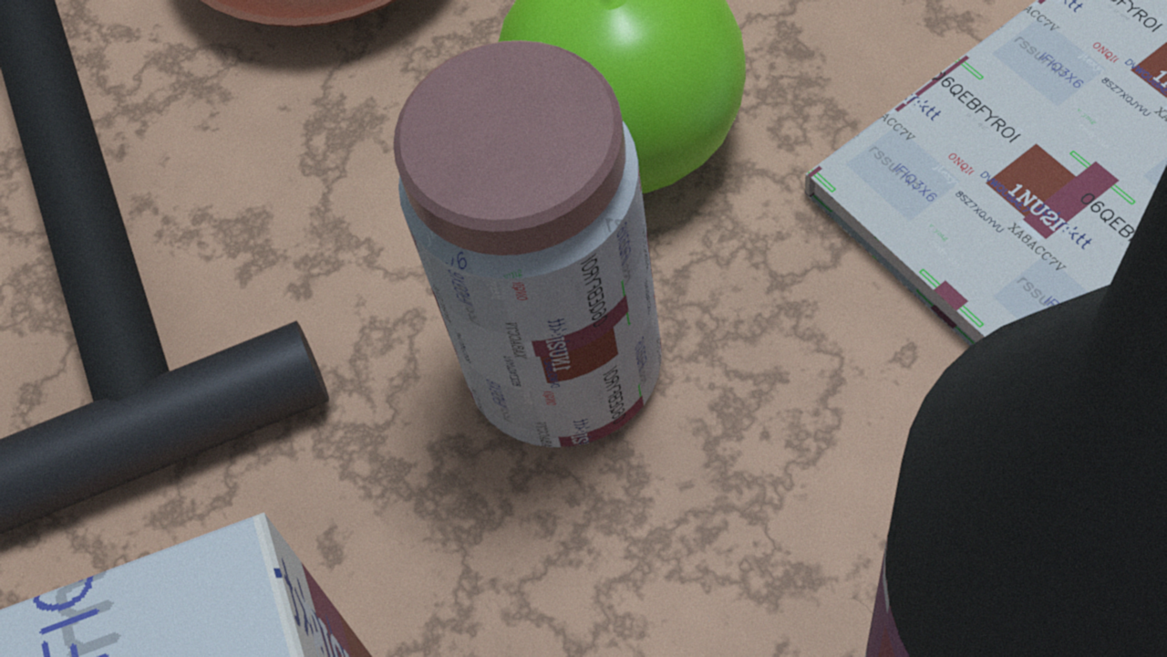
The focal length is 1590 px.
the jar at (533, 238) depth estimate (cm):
37.7
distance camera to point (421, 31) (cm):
56.5
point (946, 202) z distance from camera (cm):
49.6
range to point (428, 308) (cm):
51.1
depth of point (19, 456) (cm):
47.1
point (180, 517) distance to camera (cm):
48.5
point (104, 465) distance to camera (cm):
47.3
